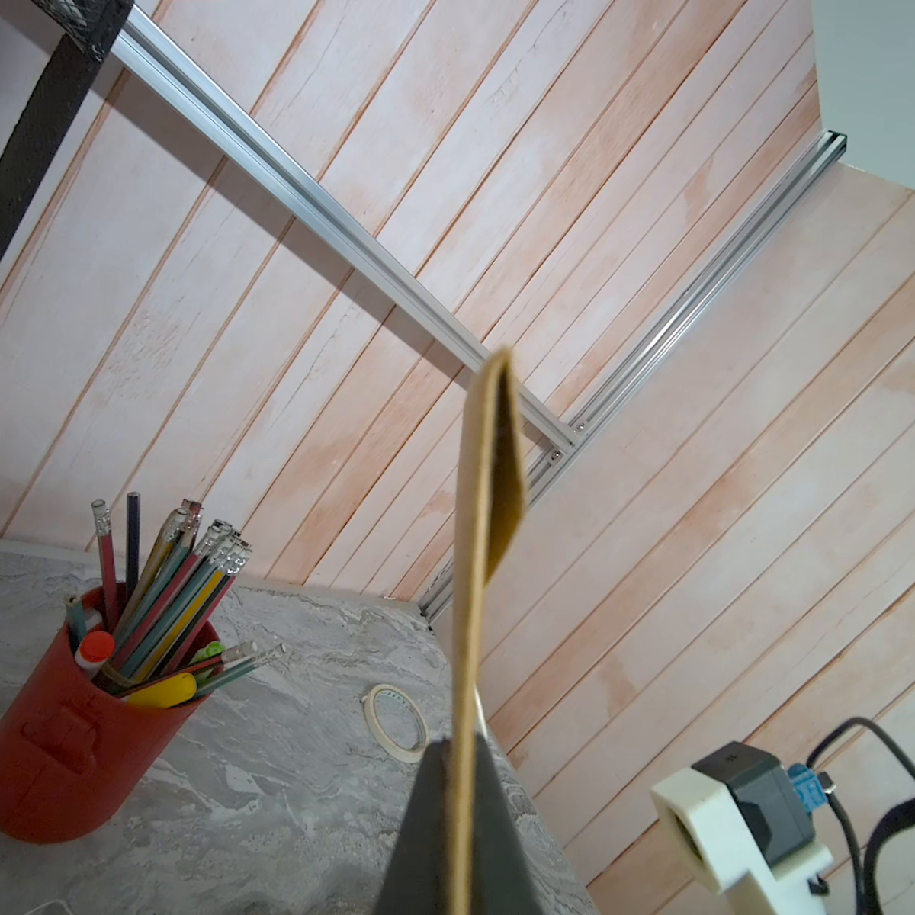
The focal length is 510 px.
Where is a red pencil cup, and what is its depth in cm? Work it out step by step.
Pixel: (75, 745)
Edge pixels: (10, 706), (133, 787)
Size in pixels = sqrt((133 - 10)**2 + (787 - 706)**2) = 147 px
True size ~ 8.3 cm
Depth = focal length * true size / size in pixels = 510 * 8.3 / 147 = 28.8 cm
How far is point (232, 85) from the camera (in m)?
0.373
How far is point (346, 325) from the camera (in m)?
0.541
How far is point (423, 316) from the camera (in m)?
0.529
